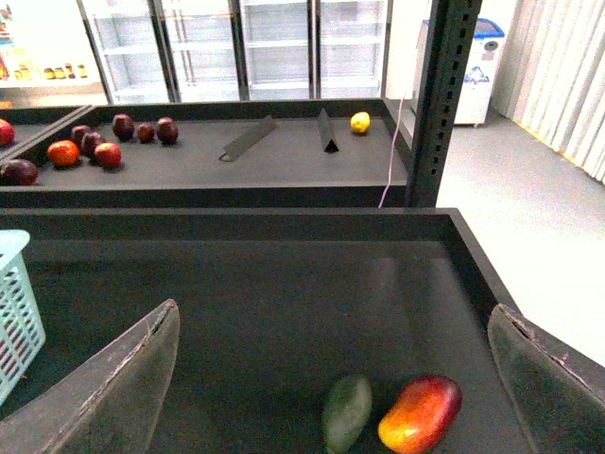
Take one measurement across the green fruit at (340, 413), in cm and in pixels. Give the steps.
Actual size ~ 5.7 cm
Edges: (322, 413), (370, 413)
Apparent size = 370 - 322 = 48 px
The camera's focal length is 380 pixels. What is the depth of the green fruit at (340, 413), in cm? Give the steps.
Depth = focal length * actual size / apparent size = 380 * 5.7 / 48 = 45.1 cm
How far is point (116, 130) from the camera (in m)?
1.363
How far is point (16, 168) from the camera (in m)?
1.037
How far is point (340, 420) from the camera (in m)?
0.441
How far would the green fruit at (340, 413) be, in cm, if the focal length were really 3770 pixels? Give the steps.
Depth = focal length * actual size / apparent size = 3770 * 5.7 / 48 = 447.7 cm
